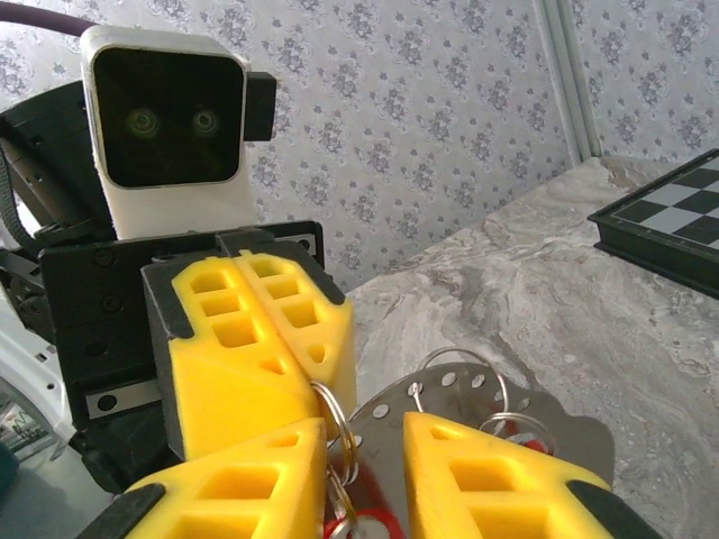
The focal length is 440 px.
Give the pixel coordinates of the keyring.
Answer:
(345, 432)

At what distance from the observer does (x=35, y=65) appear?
558 millimetres

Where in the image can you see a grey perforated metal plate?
(483, 410)

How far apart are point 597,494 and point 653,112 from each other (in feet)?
2.491

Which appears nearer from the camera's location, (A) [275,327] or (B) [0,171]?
(A) [275,327]

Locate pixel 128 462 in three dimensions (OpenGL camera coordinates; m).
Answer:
(-0.205, -0.170, -0.384)

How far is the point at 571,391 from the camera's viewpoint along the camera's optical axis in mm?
377

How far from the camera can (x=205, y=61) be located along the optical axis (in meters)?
0.131

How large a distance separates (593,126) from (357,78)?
16.83 inches

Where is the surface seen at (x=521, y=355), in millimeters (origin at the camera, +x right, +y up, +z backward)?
(161, -86, -438)

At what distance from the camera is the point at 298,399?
3.71 inches

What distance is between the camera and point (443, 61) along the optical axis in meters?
0.699

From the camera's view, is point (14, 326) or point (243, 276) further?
point (14, 326)

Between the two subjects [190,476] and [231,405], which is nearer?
[190,476]

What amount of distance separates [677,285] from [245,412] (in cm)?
46.7

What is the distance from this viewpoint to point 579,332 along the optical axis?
1.408ft

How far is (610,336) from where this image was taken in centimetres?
40.8

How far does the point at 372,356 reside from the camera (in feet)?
1.789

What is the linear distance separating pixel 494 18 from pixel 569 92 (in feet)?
0.601
